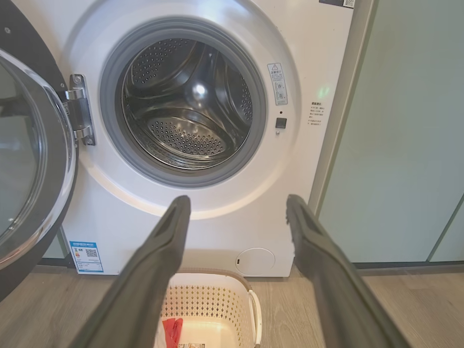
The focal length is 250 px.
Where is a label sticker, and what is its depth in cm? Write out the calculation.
Pixel: (274, 66)
Edge pixels: (274, 63), (283, 104)
Span in the image = √((283 - 274)² + (104 - 63)²) = 42 px
True span ≈ 8.0 cm
Distance from the camera = focal length · true span / span in the image = 250 · 8.0 / 42 = 47.6 cm
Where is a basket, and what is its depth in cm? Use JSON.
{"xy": [210, 296], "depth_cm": 58.0}
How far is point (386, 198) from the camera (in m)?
0.624
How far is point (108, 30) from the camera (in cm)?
42.6
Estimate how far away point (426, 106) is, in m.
0.524
